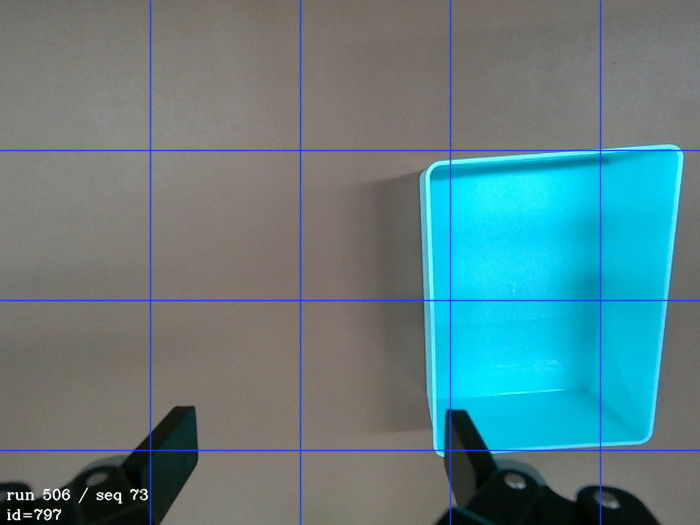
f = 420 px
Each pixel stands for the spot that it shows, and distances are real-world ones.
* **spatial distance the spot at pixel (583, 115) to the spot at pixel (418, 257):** 250 mm
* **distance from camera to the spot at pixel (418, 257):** 520 mm
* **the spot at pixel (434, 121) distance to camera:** 484 mm
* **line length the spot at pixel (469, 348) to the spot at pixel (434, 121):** 284 mm
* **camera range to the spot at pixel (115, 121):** 484 mm
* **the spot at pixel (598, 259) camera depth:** 518 mm
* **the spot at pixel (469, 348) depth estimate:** 544 mm
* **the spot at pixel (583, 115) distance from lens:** 483 mm
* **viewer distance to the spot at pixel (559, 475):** 591 mm
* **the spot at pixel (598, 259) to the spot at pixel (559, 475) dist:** 312 mm
